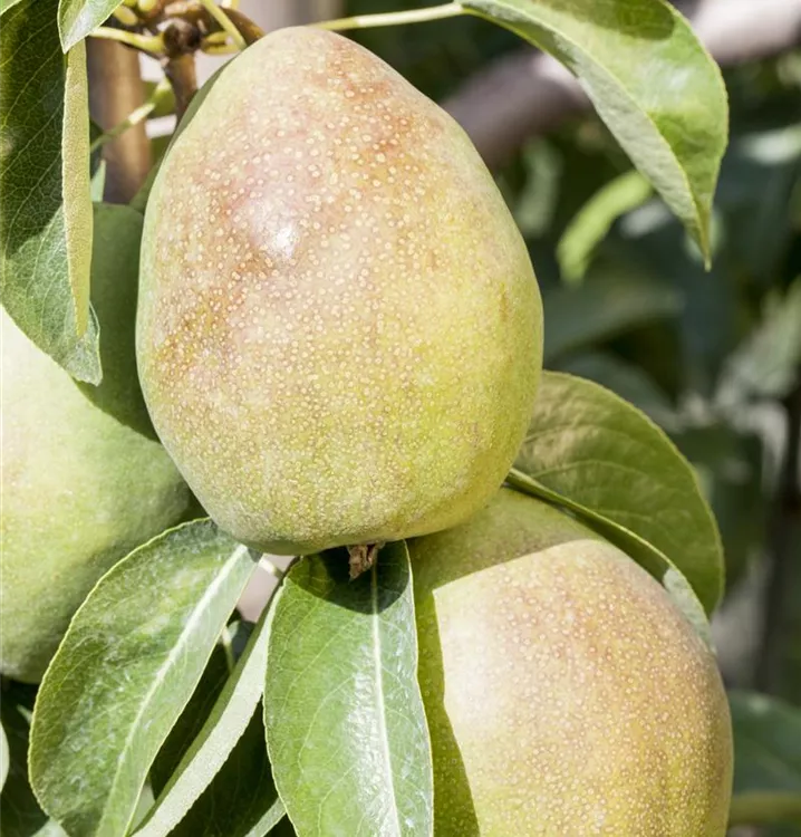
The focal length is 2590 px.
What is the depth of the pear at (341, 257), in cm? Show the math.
Edge pixels: (305, 26), (305, 555)
Actual size ≈ 9.3 cm
Size in pixels = 555 - 26 = 529 px
Distance from the camera = focal length · actual size / size in pixels = 2590 · 9.3 / 529 = 45.5 cm
